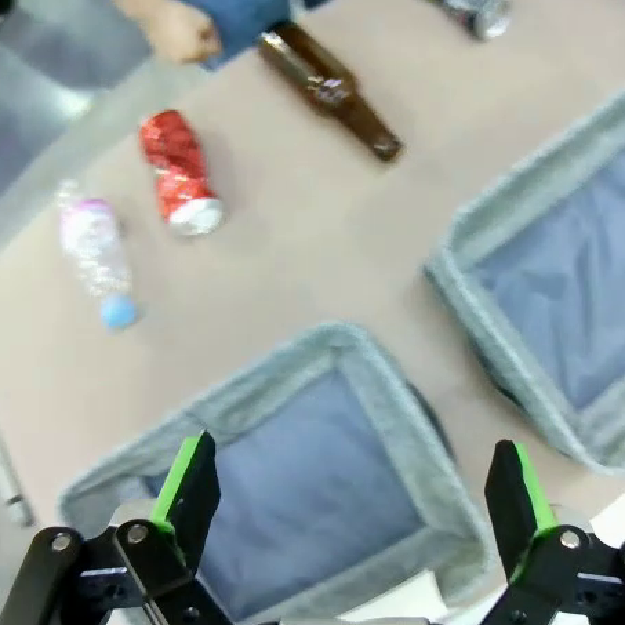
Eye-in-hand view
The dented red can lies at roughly 442 millimeters from the camera.
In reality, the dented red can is 50 millimeters wide.
